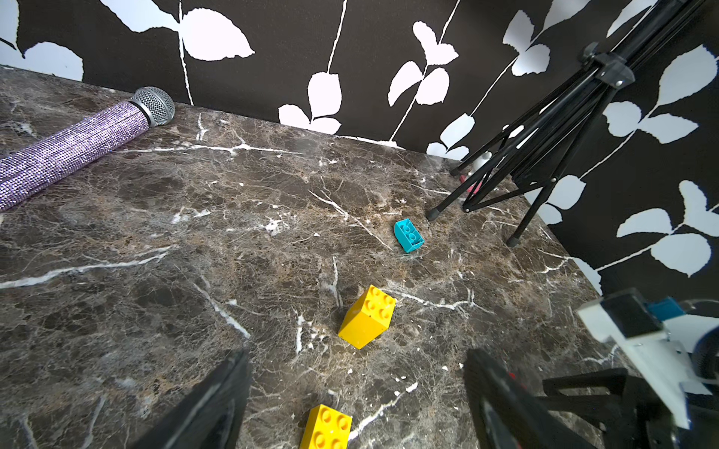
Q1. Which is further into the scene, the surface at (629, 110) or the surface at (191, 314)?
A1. surface at (629, 110)

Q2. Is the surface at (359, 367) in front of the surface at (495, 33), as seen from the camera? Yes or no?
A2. yes

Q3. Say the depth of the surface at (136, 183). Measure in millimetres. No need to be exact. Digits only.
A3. 323

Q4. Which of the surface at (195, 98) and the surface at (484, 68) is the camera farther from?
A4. surface at (484, 68)

